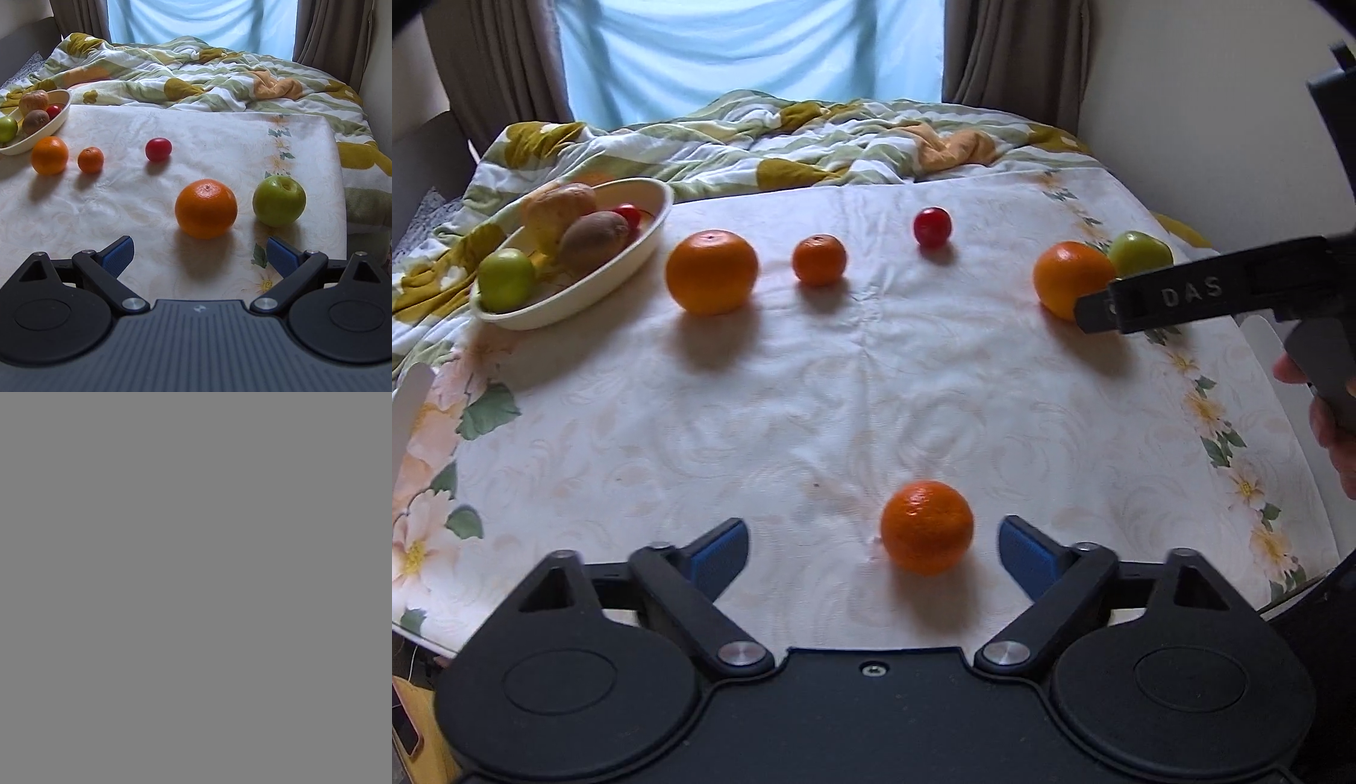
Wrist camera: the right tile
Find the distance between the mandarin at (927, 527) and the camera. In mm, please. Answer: 158 millimeters.
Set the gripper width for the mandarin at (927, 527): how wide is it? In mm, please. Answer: 36 millimeters.
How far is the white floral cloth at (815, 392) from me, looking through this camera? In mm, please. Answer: 227 millimeters.
